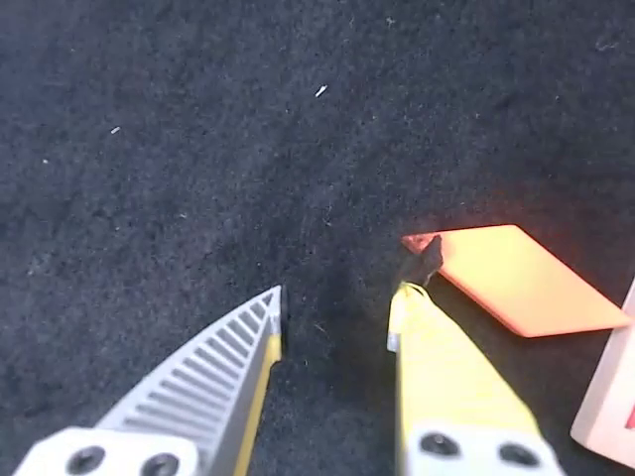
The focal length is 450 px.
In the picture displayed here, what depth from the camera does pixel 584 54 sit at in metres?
0.144

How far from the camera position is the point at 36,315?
5.62 inches

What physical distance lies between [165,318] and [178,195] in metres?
0.039

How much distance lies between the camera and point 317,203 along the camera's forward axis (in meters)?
0.143

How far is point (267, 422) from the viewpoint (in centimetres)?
14.3

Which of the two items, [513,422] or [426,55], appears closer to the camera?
[513,422]

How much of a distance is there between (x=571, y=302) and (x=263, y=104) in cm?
11.5

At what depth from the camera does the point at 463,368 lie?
95mm

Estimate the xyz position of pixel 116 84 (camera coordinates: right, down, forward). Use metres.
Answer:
(-0.060, -0.046, 0.142)

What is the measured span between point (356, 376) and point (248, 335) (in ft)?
0.169

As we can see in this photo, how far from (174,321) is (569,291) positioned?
12.4cm

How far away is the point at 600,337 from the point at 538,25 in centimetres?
10.1

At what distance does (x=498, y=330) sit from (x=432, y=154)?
60 mm

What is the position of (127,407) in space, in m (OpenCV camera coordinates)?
(-0.033, 0.032, 0.084)

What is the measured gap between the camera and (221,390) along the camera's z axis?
0.090m

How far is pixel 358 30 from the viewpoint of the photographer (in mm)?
143

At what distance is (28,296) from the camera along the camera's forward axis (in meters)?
0.143

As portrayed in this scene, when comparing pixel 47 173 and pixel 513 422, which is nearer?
pixel 513 422

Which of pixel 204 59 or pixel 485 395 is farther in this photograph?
pixel 204 59

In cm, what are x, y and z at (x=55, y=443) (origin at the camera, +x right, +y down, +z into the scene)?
(-4.0, 3.4, 7.2)

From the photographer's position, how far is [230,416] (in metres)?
0.084
